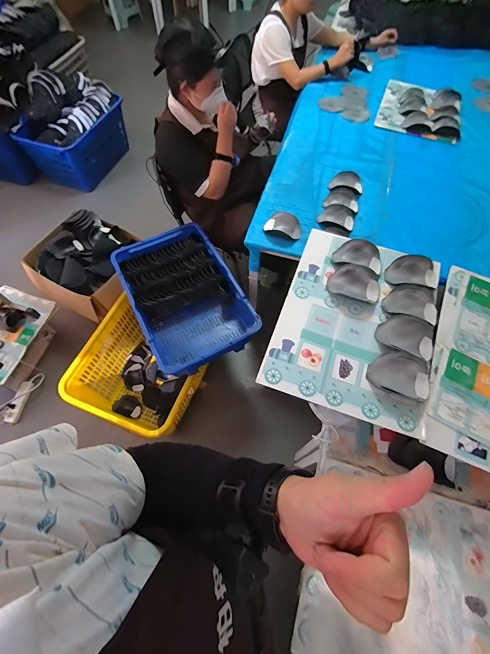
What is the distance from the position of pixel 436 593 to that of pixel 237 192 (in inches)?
61.22

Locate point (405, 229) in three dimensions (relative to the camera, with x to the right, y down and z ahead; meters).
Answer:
(0.632, -0.383, 1.227)

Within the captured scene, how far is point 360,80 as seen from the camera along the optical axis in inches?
70.39

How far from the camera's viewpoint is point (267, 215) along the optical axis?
123.1 cm

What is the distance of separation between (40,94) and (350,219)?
2.281 metres

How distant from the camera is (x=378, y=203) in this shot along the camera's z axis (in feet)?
4.276

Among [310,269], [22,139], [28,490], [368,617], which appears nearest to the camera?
[368,617]

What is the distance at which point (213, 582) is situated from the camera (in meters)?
0.347

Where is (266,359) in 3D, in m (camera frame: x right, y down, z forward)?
(0.052, 0.080, 0.772)

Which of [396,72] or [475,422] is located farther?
[396,72]

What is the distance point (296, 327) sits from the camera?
0.816 meters

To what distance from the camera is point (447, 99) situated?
5.398 ft

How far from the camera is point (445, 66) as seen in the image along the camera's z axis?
190.4cm

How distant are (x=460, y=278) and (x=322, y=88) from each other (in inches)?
58.09

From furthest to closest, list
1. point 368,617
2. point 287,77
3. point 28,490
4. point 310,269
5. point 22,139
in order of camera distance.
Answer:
point 22,139
point 287,77
point 310,269
point 28,490
point 368,617

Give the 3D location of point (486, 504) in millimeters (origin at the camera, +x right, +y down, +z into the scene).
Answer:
(602, 443, 779)

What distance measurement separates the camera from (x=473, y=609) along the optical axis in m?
0.686

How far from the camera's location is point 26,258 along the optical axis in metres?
1.561

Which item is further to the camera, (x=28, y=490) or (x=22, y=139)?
(x=22, y=139)

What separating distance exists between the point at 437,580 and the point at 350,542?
2.434ft

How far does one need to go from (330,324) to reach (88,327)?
155.7 cm

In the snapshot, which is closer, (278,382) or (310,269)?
(278,382)

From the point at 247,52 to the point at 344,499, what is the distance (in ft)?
8.828
